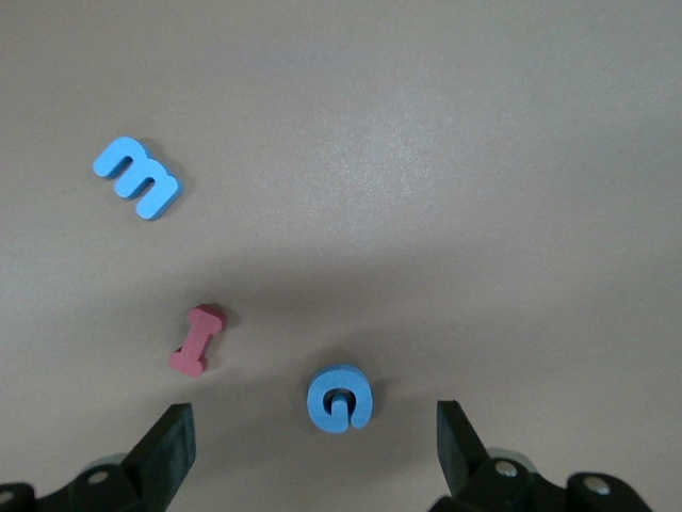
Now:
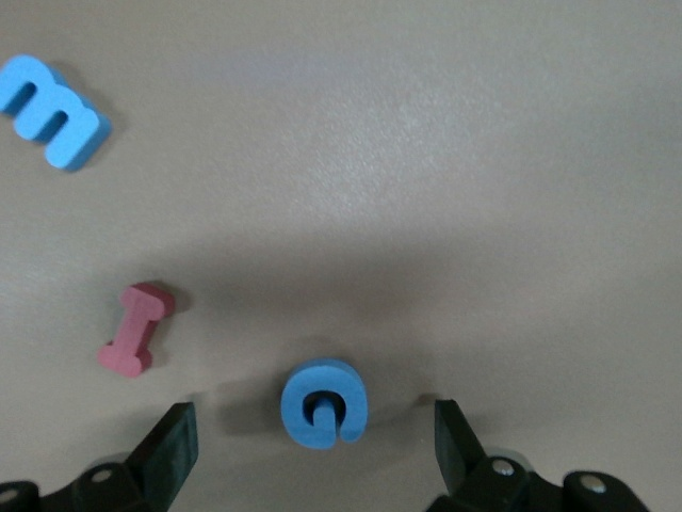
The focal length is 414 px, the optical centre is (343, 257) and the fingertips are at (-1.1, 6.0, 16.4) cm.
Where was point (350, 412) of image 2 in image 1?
[359, 404]
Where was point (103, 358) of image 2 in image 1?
[173, 362]
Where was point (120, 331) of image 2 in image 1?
[187, 341]
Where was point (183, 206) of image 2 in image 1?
[235, 245]
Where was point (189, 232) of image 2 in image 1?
[239, 265]
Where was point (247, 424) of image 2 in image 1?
[280, 413]
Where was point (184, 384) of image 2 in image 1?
[233, 382]
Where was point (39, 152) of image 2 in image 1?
[129, 205]
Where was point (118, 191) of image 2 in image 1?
[187, 235]
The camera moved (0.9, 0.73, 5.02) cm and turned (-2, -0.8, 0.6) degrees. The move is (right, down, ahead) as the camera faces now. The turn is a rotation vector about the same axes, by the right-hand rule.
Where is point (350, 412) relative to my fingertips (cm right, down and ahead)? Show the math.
In image 1: (359, 404)
Lens distortion: small
With the camera's turn undone = (359, 404) rotated by (2, 0.8, -0.6) degrees = (366, 388)
Parallax in y = 388 - 412 = -24 px
Pixels from centre = 388 - 257 = 131 px
Depth = (focal length * move down - pixels from centre * move ahead) / parallax = (414 * 0.73 - 131 * 5.02) / (-24) = (302.22 - 657.62) / (-24) = -355.4 / (-24) = 14.8 cm
Right of the camera = (x - centre x) * depth / focal length = (350 - 343) * 14.8 / 414 = 0.3 cm
Down from the camera = (y - centre y) * depth / focal length = (412 - 257) * 14.8 / 414 = 5.5 cm
From the fingertips = (right, down, depth) - fingertips = (0.3, 5.5, 14.8) - (-1.1, 6.0, 16.4) = (1.4, -0.5, -1.6) cm
Between the fingers? yes
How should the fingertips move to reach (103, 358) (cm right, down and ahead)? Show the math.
In image 1: (173, 362)
Lens distortion: small
With the camera's turn undone = (173, 362) rotated by (2, 0.8, -0.6) degrees = (182, 348)
Parallax in x = 182 - 103 = 79 px
Pixels from centre = 182 - 343 = -161 px
Depth = (focal length * move right - pixels from centre * move ahead) / parallax = (414 * 0.9 - (-161) * 5.02) / 79 = (372.6 - (-808.22)) / 79 = 1180.82 / 79 = 14.9 cm
Right of the camera = (x - centre x) * depth / focal length = (103 - 343) * 14.9 / 414 = -8.6 cm
Down from the camera = (y - centre y) * depth / focal length = (358 - 257) * 14.9 / 414 = 3.6 cm
From the fingertips = (right, down, depth) - fingertips = (-8.6, 3.6, 14.9) - (-1.1, 6.0, 16.4) = (-7.5, -2.4, -1.5) cm
Between the fingers? no
